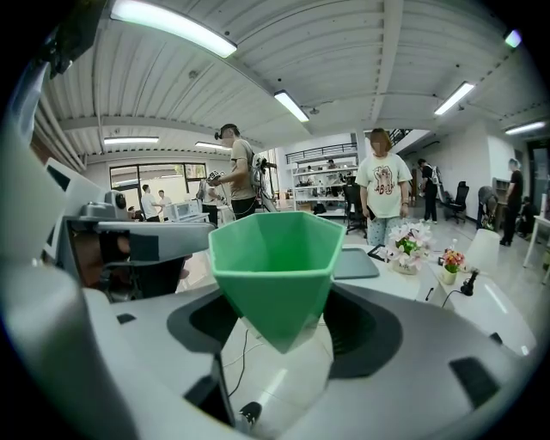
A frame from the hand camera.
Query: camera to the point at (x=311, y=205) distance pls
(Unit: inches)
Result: 158.1 in
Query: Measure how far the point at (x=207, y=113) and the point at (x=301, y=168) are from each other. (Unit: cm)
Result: 300.2 cm
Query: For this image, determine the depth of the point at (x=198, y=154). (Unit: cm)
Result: 425.8 cm
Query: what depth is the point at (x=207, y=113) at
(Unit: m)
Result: 2.170 m
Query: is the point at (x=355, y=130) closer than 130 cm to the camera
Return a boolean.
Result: false
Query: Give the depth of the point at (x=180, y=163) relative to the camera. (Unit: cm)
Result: 397.8 cm
